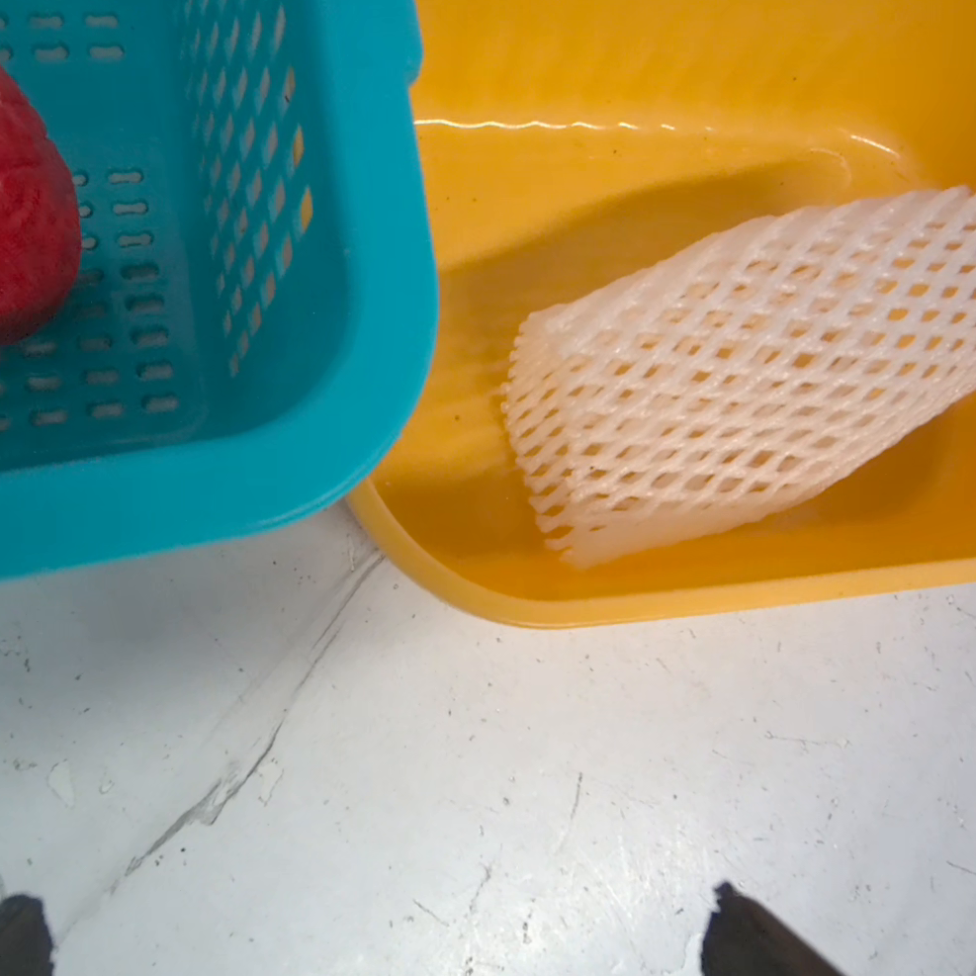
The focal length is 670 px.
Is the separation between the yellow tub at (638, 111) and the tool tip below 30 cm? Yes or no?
yes
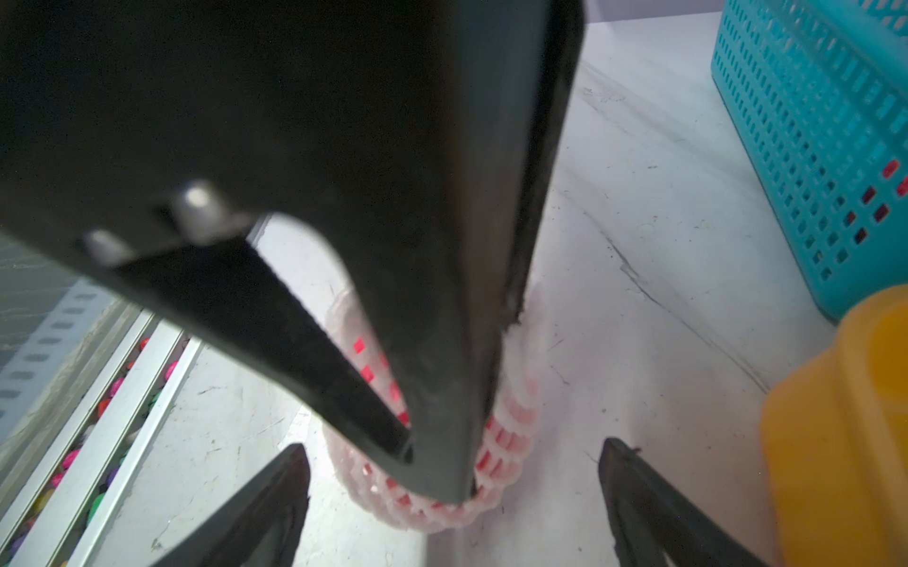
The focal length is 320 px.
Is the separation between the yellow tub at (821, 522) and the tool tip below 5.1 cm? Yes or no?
no
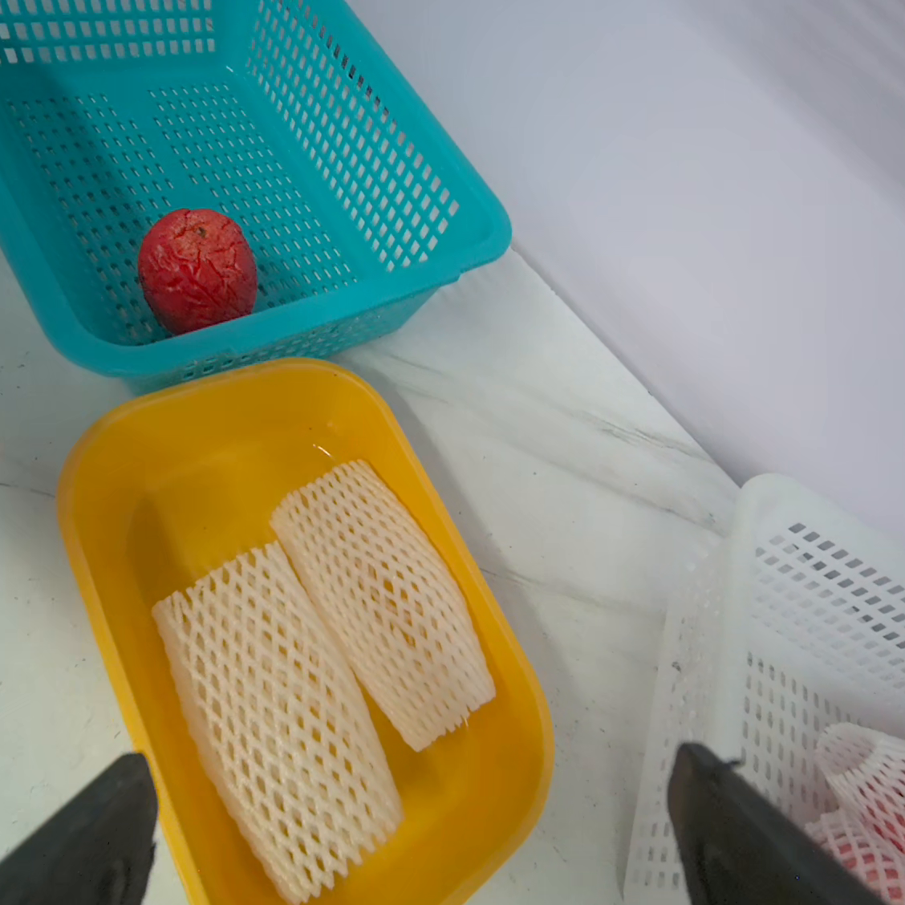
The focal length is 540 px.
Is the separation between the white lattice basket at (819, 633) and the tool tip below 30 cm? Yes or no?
no
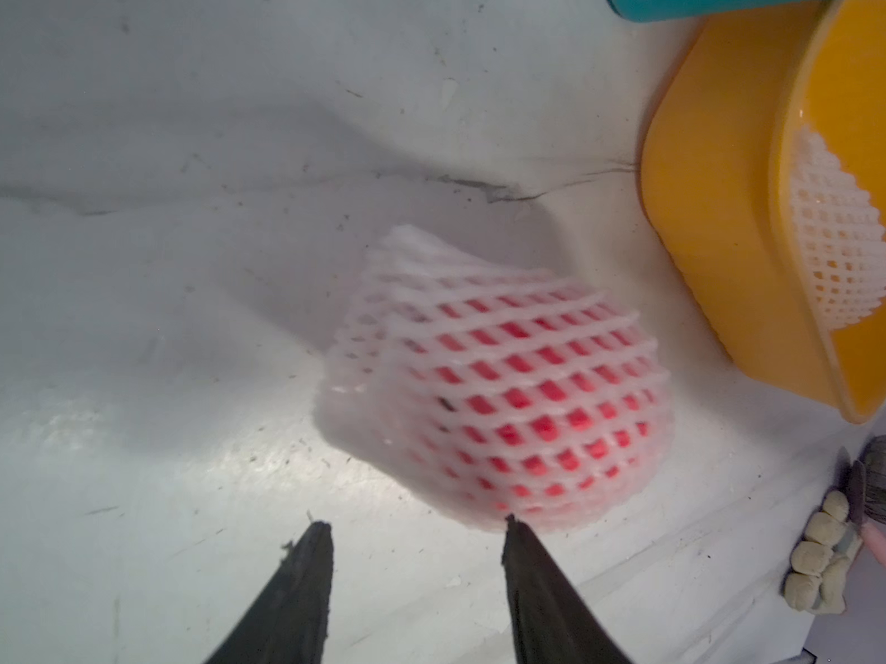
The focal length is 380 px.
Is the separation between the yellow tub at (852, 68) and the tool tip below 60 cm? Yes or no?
yes
